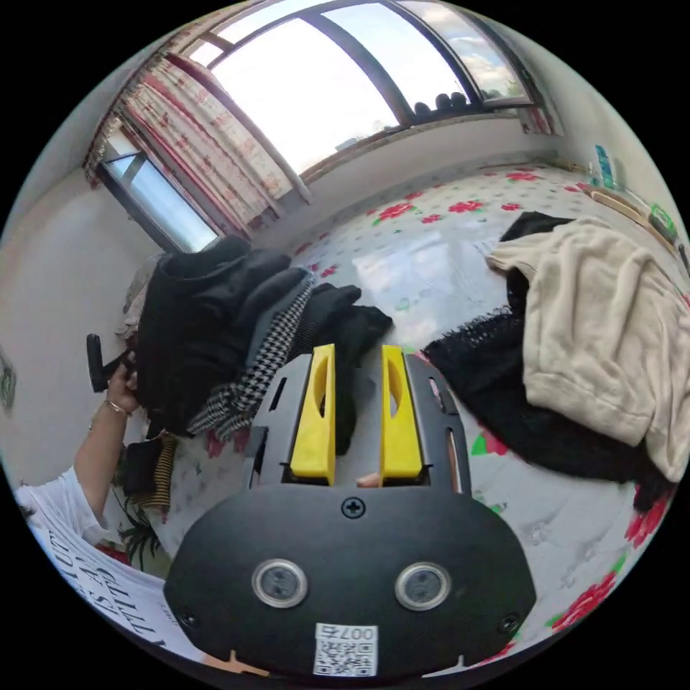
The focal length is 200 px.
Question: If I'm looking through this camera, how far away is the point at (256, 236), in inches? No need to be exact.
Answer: It's roughly 59 inches from the lens.

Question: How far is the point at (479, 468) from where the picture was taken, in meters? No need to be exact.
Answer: Depth: 0.20 meters.

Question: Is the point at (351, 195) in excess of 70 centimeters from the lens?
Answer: Yes.

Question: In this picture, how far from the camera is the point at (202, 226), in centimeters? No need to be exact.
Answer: I'd estimate 143 centimeters.

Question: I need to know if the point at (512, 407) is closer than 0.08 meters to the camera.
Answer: No.

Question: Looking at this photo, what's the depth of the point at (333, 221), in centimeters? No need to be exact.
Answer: About 136 centimeters from the camera.

